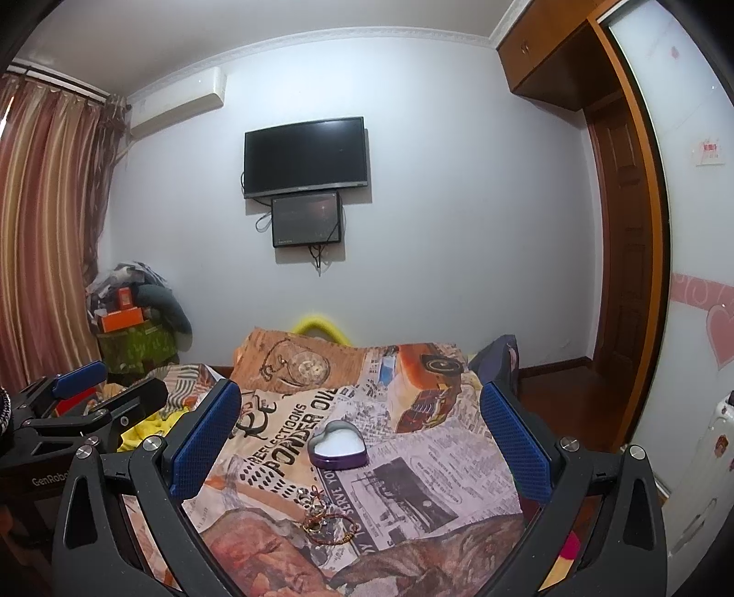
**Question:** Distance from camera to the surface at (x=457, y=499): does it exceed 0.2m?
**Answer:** Yes.

